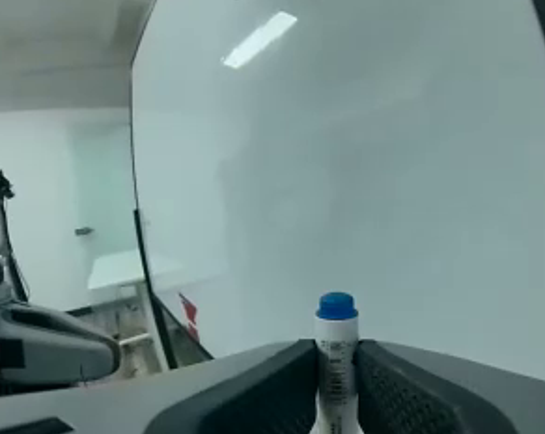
distance from camera to the blue cap at pixel (336,306)?
Options: 10.6 centimetres | 4.2 centimetres | 6.7 centimetres

10.6 centimetres

what's the real distance the spot at (172,30) to the blue cap at pixel (336,306)
Options: 107.7 centimetres | 64.0 centimetres | 304.4 centimetres | 181.0 centimetres

64.0 centimetres

Checking: how far is the spot at (101,289) from my camera right now?
Options: 235.4 centimetres | 136.5 centimetres | 405.9 centimetres

136.5 centimetres

Looking at this photo, what's the depth of the spot at (506,349)?
Options: 21.6 centimetres | 10.2 centimetres

10.2 centimetres

What is the depth value of the spot at (148,138)?
Options: 76.8 centimetres | 123.9 centimetres | 47.6 centimetres

76.8 centimetres

